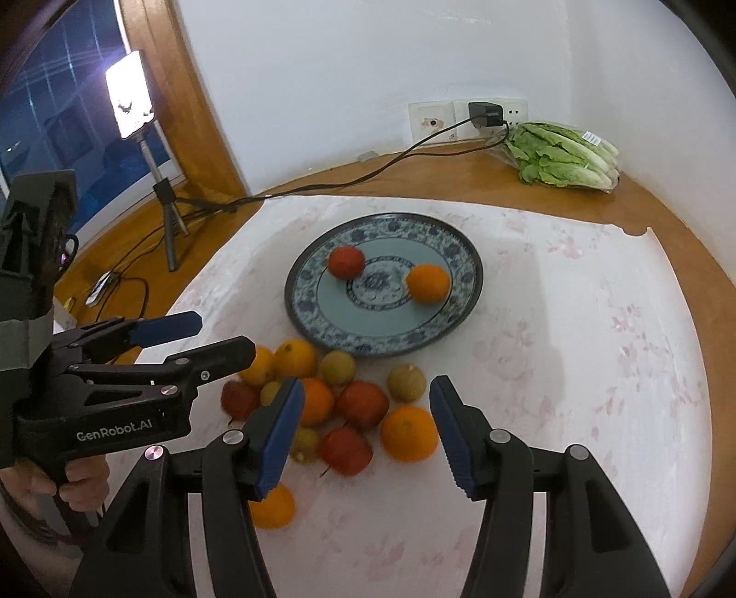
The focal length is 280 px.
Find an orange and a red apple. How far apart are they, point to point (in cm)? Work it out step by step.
Orange: at (427, 283), depth ≈ 21.0 cm
Red apple: at (345, 261), depth ≈ 24.2 cm
Difference across the image ≈ 6.8 cm
Depth difference = 24.2 - 21.0 = 3.2 cm
Distance = √(difference across the image² + depth difference²) = √(6.8² + 3.2²) = 7.5 cm
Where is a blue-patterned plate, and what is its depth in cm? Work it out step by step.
Location: (318, 326)
Opposite edges: (286, 311), (481, 259)
Size in pixels = √((481 - 286)² + (311 - 259)²) = 202 px
True size ≈ 17.2 cm
Depth = focal length × true size / size in pixels = 280 × 17.2 / 202 = 23.8 cm
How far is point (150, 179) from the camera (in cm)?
45.1
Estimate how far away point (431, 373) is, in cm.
19.5
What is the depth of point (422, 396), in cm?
18.5
